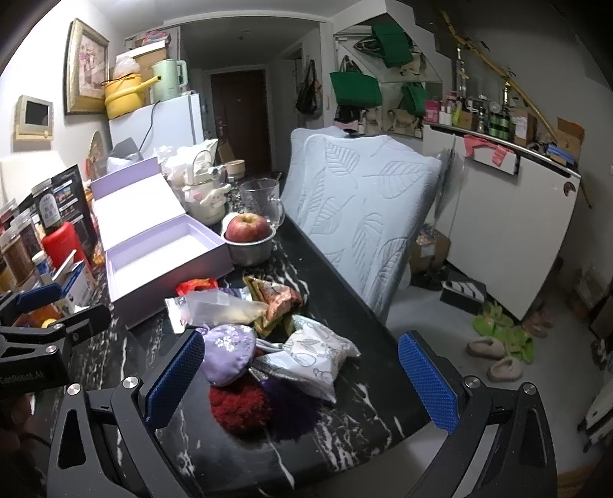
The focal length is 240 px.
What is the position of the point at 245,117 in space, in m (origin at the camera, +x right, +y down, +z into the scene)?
(-0.936, -2.381, 3.292)

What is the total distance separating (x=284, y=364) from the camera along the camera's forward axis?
0.679 ft

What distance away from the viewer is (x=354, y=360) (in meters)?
0.26

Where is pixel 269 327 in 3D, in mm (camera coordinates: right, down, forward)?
(-37, 75, 261)

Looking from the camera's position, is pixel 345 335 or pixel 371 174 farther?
pixel 371 174

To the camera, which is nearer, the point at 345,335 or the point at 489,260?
the point at 345,335

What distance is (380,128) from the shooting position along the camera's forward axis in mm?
1983

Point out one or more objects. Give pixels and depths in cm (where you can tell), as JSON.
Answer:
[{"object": "lilac embroidered pouch", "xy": [230, 351], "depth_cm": 19.0}, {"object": "black marble table", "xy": [364, 414], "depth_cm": 19.9}, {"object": "metal bowl", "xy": [250, 254], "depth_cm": 39.0}, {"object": "white leaf-print pouch", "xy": [318, 353], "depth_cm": 21.5}, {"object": "padded chair", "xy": [356, 215], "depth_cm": 52.3}, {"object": "clear bag", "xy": [226, 307]}]

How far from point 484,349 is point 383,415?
1.15 meters

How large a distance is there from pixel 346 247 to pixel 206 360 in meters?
0.42

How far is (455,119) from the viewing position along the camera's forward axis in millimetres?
1112

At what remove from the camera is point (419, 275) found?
1.45 meters

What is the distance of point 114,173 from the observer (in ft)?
1.55

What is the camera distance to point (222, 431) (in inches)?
7.27

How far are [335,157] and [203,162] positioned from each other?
0.34 m

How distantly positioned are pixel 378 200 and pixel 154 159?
62.3 cm

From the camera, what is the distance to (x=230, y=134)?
132.81 inches

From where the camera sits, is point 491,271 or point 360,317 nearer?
point 360,317
